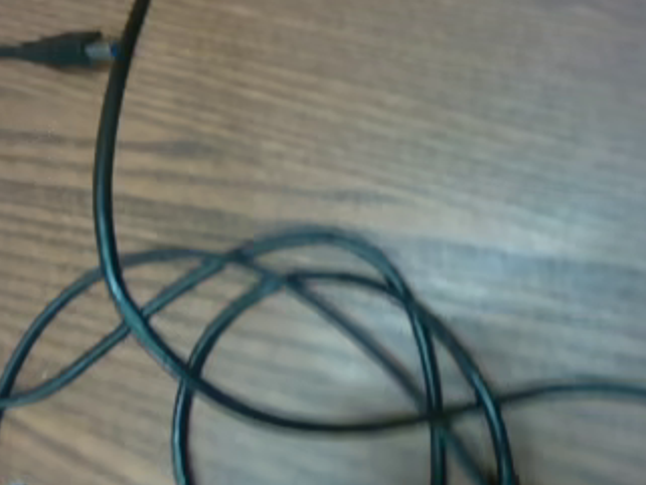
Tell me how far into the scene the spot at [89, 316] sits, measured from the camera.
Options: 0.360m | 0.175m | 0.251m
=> 0.251m
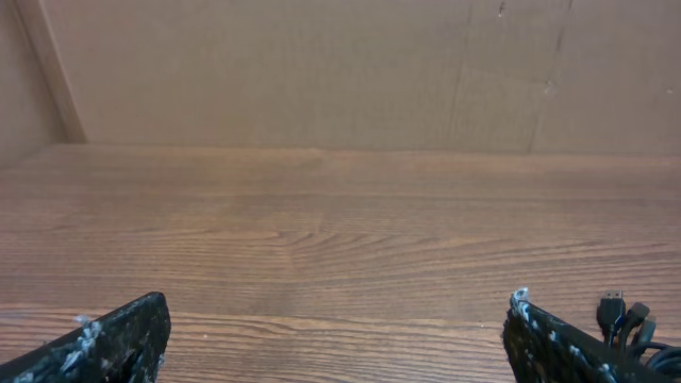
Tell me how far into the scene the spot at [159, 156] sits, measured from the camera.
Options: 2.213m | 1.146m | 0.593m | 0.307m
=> 0.593m
